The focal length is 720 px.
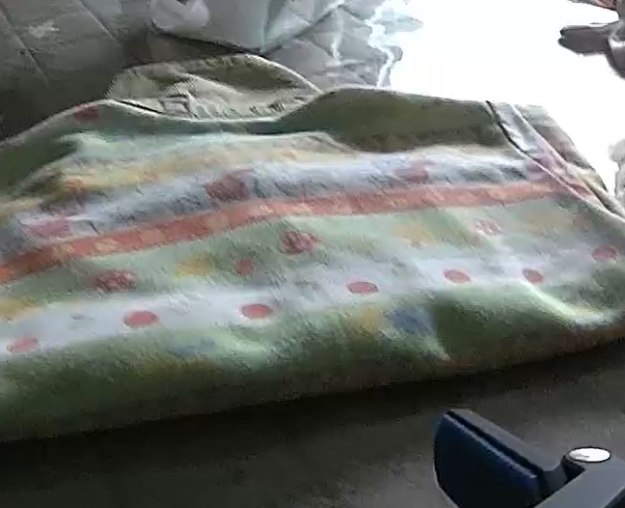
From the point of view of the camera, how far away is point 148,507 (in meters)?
0.188

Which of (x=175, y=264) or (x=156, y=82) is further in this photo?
(x=156, y=82)

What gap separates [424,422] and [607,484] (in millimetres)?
133

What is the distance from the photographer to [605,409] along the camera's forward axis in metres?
0.234

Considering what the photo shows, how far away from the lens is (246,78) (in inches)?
14.35

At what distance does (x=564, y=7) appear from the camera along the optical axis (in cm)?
57.7

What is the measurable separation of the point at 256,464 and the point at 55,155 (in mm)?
157

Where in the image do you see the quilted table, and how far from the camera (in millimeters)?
[29, 43], 415 millimeters

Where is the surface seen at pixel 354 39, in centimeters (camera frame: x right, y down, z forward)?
(3.0, -14.0, 45.8)

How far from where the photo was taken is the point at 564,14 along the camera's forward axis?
0.559m

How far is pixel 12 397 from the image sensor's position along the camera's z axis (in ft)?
0.604

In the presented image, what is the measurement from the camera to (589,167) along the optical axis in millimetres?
334

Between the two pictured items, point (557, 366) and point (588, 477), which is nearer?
point (588, 477)

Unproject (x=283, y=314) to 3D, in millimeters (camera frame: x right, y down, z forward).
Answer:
(-9, 19, 220)

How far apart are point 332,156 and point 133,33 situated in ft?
0.680

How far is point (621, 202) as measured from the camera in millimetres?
342

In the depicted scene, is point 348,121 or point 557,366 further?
point 348,121

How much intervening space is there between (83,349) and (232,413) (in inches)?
1.99
